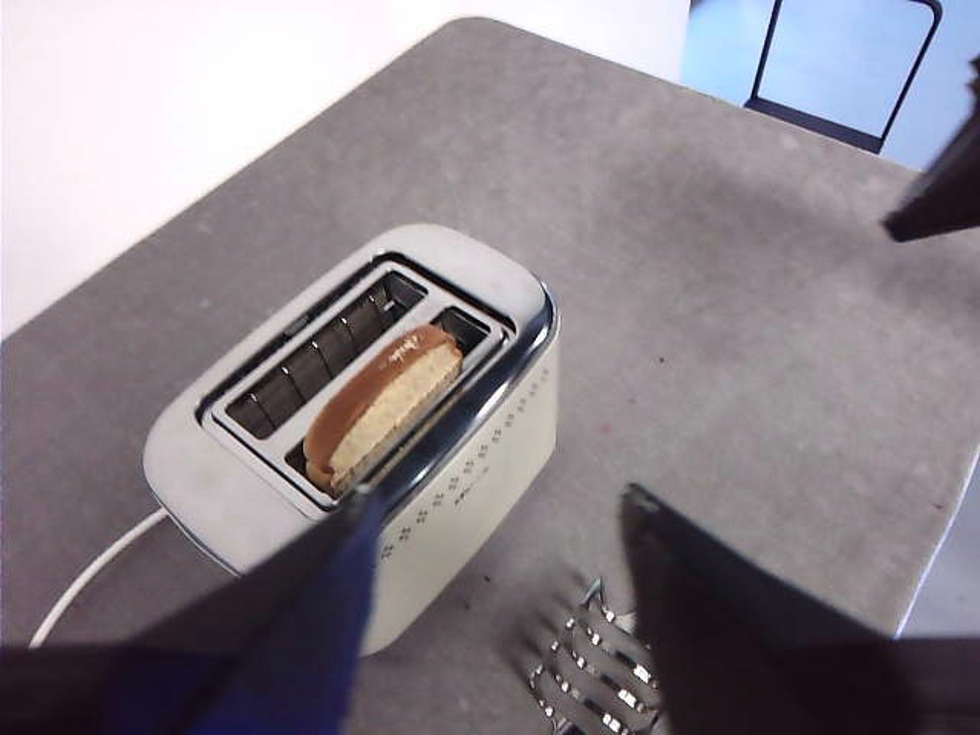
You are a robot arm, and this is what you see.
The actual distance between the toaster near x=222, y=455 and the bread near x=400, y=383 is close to 112 mm.
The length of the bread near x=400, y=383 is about 108 mm.
